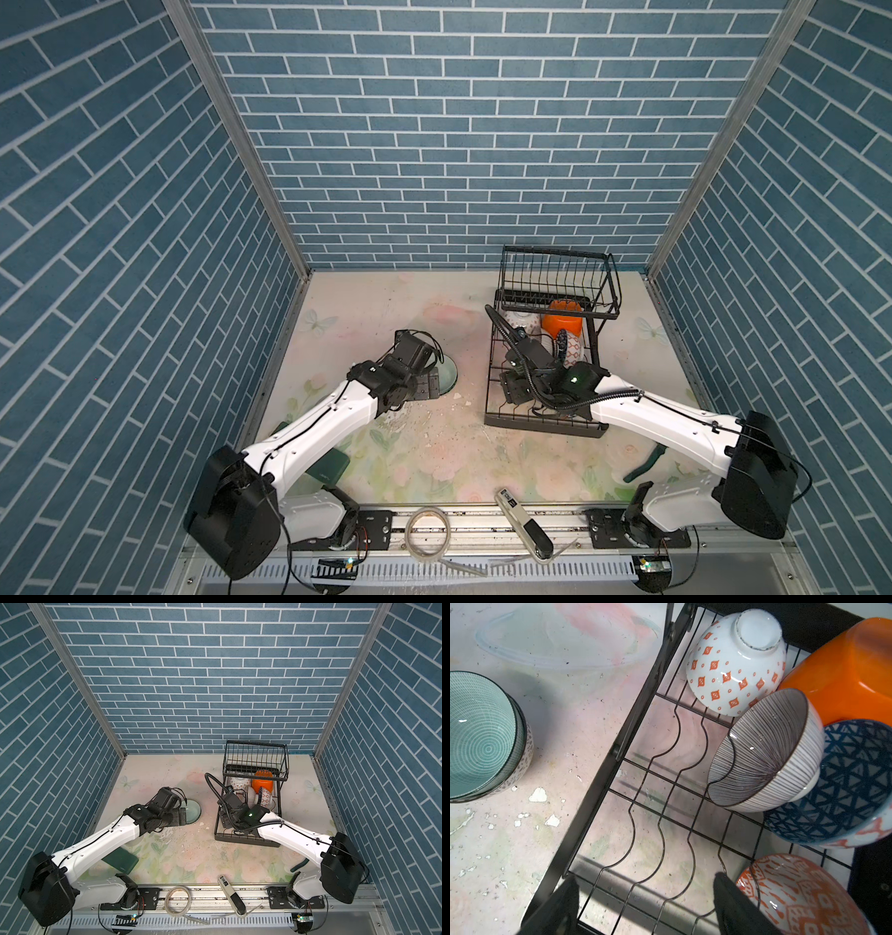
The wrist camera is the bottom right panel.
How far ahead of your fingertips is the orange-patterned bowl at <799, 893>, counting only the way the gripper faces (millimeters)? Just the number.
50
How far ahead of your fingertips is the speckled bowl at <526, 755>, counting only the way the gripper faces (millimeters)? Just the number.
118
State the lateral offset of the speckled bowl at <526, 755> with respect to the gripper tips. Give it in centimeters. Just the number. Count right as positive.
-11.7
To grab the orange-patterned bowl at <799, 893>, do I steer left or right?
right
